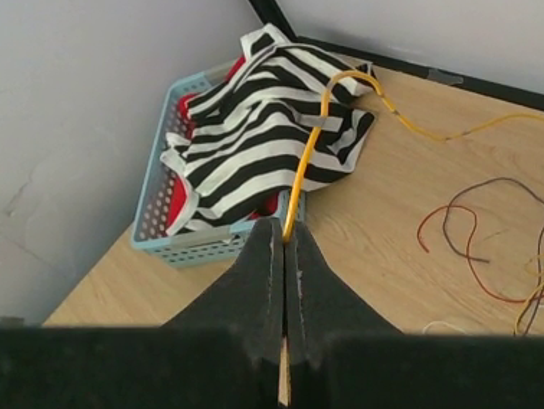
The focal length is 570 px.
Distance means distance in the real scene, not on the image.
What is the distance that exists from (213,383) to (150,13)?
85.6cm

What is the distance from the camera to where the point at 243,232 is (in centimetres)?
65.5

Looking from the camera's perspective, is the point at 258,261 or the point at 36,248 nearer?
the point at 258,261

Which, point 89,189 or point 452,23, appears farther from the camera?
point 89,189

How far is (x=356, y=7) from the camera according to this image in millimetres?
795

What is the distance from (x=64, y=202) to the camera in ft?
2.795

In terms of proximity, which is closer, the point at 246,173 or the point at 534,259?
the point at 534,259

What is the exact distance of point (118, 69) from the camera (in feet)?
2.717

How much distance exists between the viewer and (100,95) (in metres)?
0.824

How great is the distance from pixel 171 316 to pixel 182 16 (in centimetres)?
45.0

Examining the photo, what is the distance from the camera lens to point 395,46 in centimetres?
80.9

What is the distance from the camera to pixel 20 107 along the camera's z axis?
0.757m

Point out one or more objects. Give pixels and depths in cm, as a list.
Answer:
- basket [167,235]: 72.6 cm

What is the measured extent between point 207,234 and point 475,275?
30.1 centimetres

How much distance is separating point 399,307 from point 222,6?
57.3 centimetres

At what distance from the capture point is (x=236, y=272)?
0.104 meters

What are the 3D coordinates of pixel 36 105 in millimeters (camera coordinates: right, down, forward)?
(-318, -134, 770)

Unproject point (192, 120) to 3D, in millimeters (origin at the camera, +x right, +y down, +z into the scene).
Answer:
(-112, -119, 799)
